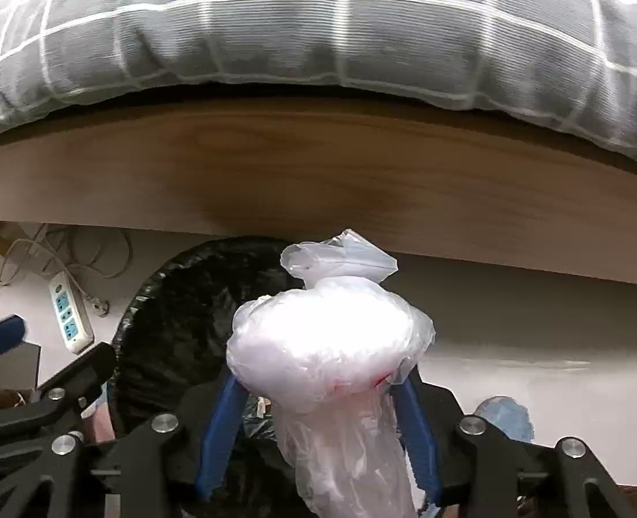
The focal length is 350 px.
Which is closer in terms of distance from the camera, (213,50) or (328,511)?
(328,511)

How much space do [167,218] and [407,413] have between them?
0.297 meters

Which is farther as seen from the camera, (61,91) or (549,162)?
(549,162)

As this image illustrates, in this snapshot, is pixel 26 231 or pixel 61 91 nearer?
pixel 61 91

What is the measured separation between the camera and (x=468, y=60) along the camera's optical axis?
0.328ft

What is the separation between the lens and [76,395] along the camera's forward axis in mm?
107

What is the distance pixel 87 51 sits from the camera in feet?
0.372

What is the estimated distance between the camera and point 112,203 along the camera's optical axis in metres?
0.294

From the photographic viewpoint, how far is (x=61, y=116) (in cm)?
18.3

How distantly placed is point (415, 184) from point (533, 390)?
47.8cm

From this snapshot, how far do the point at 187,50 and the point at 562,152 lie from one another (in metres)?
0.184

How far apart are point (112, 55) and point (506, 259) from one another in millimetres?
324

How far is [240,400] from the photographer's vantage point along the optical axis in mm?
92

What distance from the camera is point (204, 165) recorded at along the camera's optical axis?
0.223 metres

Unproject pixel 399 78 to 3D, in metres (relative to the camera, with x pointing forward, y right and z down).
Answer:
(0.114, 0.029, -0.065)

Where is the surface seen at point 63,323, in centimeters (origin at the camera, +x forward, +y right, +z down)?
(55.6, -50.1, 12.3)

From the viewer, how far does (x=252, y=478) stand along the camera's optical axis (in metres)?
0.344

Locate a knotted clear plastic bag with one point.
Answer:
(343, 390)
